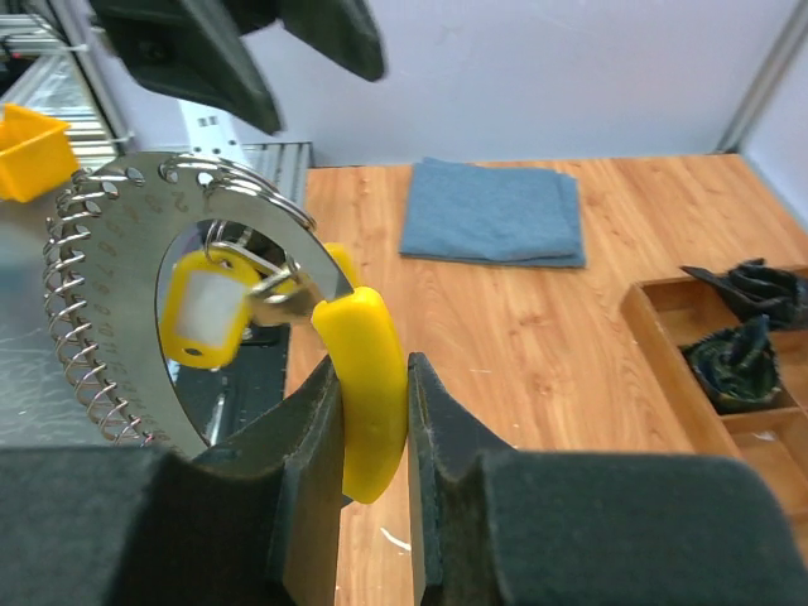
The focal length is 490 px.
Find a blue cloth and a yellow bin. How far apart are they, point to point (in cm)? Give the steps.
Blue cloth: at (470, 213), depth ≈ 68.4 cm
Yellow bin: at (38, 160), depth ≈ 70.2 cm
Difference across the image ≈ 62.6 cm
Depth difference = 70.2 − 68.4 = 1.8 cm
Total distance = √(difference across the image² + depth difference²) = √(62.6² + 1.8²) = 62.6 cm
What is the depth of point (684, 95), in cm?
78.3
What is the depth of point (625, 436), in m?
0.488
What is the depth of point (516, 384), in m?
0.527
